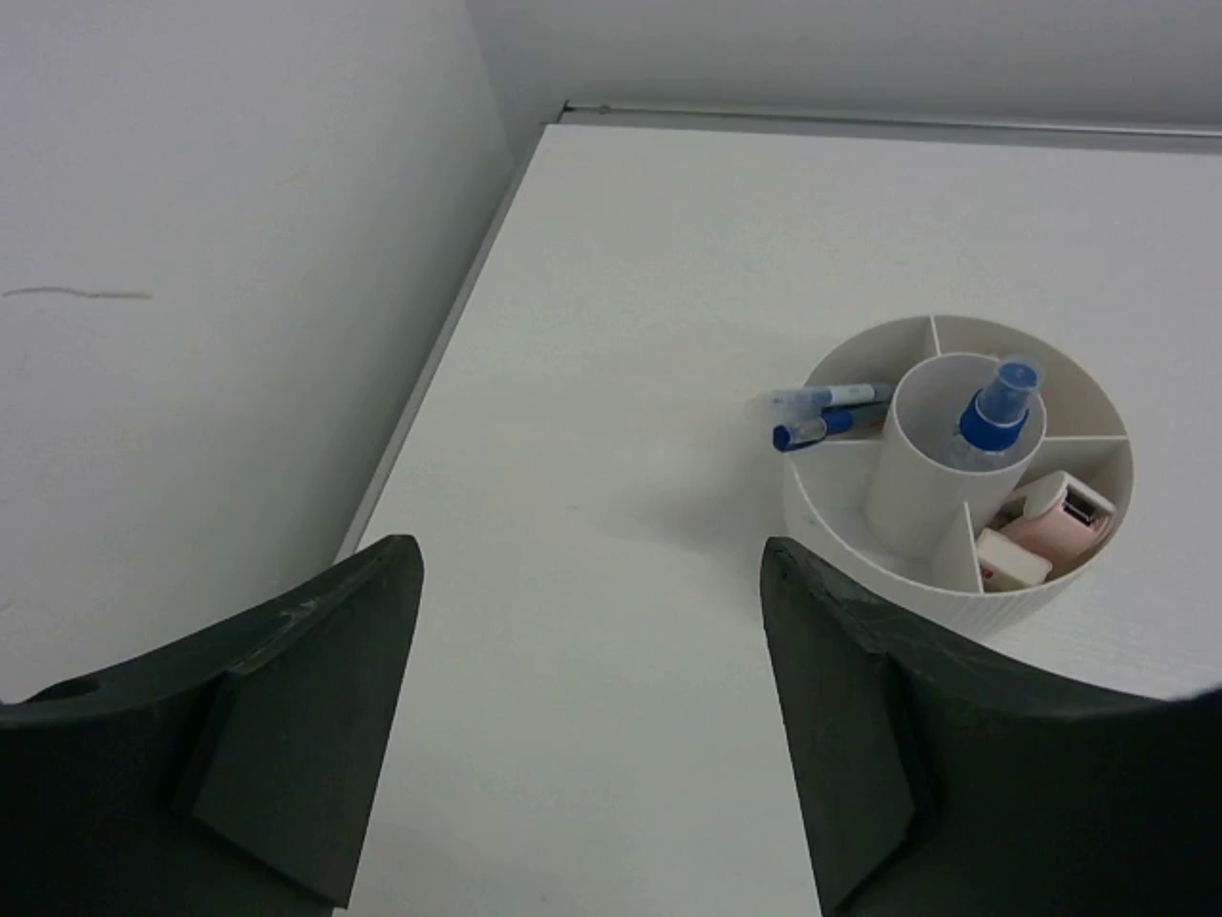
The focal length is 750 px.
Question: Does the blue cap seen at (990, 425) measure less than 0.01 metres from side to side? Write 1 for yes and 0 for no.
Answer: 0

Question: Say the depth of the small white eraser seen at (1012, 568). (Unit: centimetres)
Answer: 31 centimetres.

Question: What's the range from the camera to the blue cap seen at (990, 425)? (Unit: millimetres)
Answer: 294 millimetres.

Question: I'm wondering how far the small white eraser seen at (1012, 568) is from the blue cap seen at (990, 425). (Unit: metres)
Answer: 0.06 metres.

